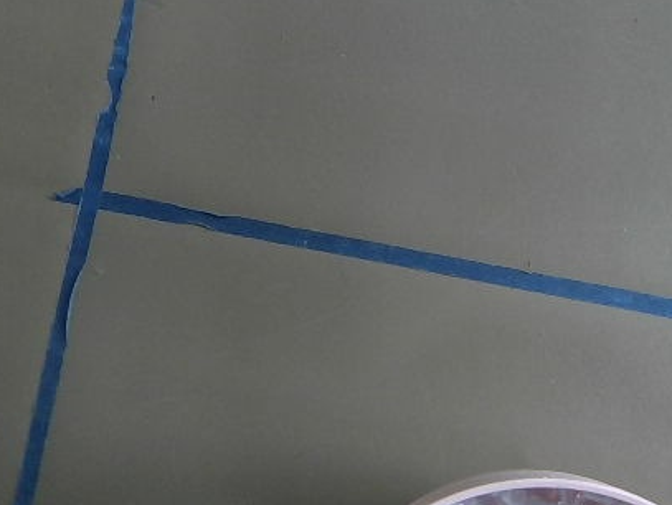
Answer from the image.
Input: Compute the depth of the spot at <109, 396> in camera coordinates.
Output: 41.6 cm
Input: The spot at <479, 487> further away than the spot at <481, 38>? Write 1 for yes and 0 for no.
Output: 0
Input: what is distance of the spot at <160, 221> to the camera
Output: 41.1 cm
